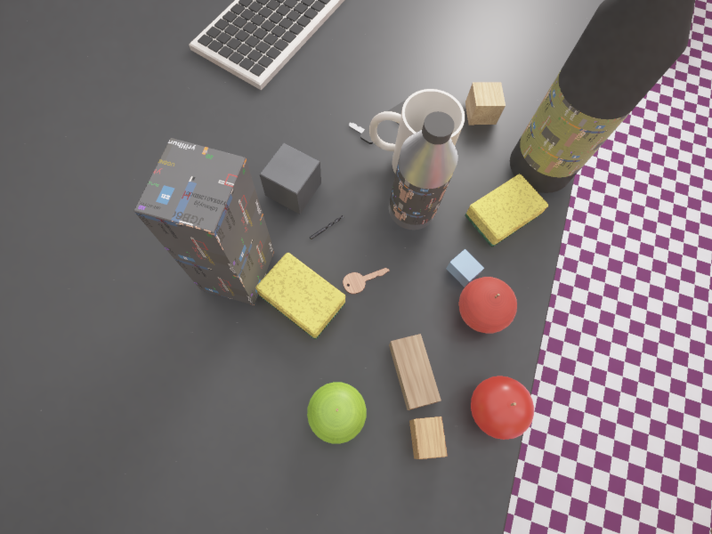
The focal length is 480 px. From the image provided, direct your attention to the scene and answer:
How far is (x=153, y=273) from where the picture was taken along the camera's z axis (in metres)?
0.584

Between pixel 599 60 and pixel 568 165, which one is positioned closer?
pixel 599 60

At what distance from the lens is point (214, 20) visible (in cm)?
73.3

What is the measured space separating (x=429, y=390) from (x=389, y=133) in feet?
1.168

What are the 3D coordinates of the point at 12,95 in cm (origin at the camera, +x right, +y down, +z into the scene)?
(-48.1, -24.0, 66.8)

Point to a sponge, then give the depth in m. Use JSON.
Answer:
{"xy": [301, 295], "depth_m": 0.550}

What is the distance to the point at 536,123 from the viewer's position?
1.884 feet

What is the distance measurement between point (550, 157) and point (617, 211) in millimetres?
1340

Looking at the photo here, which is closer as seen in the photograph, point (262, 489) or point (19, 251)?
point (262, 489)

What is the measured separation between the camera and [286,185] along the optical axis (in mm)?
574

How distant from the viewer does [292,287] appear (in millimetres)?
553

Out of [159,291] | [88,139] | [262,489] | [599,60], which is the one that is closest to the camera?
[599,60]

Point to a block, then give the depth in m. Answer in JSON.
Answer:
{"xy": [428, 438], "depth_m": 0.497}

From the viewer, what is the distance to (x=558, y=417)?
4.767ft

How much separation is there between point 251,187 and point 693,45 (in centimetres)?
236.1

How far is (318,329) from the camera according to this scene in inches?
21.18

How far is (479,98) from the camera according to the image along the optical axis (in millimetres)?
649

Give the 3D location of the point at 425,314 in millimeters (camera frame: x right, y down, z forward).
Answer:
(85, 58, 579)

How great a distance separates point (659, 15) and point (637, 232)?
148.7cm
